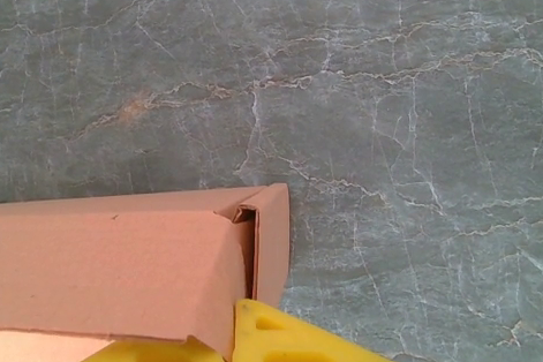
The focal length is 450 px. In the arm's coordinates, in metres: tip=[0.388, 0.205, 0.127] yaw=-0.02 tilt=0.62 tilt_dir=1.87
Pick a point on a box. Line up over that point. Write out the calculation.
Box: at (19, 289)
Spot straight below the gripper: (293, 266)
Offset right in the image ≈ -0.039 m
Offset up in the image ≈ 0.008 m, after correcting for the viewing angle (in raw pixels, the point is below the landing spot)
Image right, in the arm's axes = (cos(yaw), sin(yaw)) = (cos(-0.02), sin(-0.02)) = (1.000, -0.020)
Image up, in the arm's axes = (-sin(yaw), cos(yaw)) = (0.020, 1.000)
Move = offset right × image right + offset up × image up = -0.039 × (1.000, -0.020) + 0.008 × (0.020, 1.000) = (-0.039, 0.009) m
Target = tip + move = (0.388, 0.205) + (-0.039, 0.009) = (0.349, 0.214) m
Distance to move = √((-0.039)² + 0.009²) = 0.040 m
Already lined up (within 0.02 m)? 0.040 ≥ 0.02, so no
